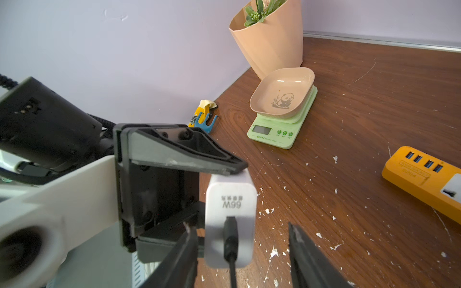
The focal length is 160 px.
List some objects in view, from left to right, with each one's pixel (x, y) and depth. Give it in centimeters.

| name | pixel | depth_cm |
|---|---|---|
| green plant | [253, 17] | 39.8 |
| beige flower pot | [275, 43] | 41.7 |
| beige square bowl | [282, 93] | 42.7 |
| green kitchen scale | [282, 133] | 38.4 |

